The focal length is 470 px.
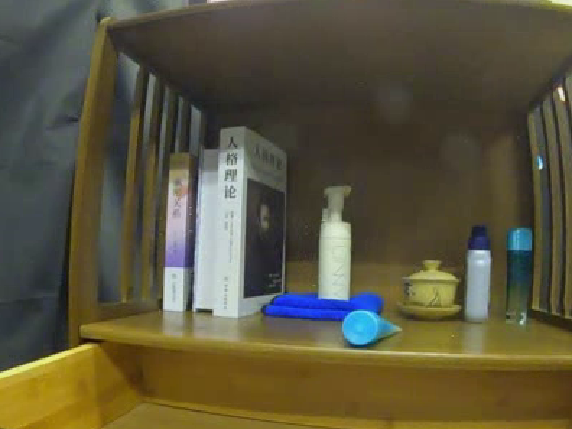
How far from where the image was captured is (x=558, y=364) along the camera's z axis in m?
0.328

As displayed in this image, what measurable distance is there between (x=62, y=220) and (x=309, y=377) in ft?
2.723

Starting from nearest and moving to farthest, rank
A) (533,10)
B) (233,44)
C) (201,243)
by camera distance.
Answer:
1. (533,10)
2. (233,44)
3. (201,243)

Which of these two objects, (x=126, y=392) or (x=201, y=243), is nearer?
(x=126, y=392)

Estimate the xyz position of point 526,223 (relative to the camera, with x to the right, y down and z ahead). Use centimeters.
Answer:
(37.9, 0.1, 68.0)

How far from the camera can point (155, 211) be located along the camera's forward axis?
0.602m

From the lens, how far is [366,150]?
2.462ft

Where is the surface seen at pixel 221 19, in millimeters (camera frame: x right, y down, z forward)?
(-62, -245, 470)

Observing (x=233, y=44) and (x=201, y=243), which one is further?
(x=201, y=243)

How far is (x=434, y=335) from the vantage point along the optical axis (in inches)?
17.80

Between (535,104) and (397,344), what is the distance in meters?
0.501

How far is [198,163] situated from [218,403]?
356 millimetres

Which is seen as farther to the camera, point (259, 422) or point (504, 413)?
point (259, 422)

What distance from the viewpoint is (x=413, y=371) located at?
43.7cm

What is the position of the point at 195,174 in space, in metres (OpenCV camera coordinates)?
(-0.119, -0.064, 0.627)

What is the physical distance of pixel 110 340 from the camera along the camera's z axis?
0.409 meters

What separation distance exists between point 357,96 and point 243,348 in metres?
0.490

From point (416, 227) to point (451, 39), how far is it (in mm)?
341

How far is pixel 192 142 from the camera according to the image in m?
0.743

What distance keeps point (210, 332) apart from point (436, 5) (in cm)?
43.6

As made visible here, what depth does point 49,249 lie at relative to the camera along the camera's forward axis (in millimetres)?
1000

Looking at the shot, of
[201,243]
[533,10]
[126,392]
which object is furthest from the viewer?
[201,243]

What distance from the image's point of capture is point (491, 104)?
2.234 feet
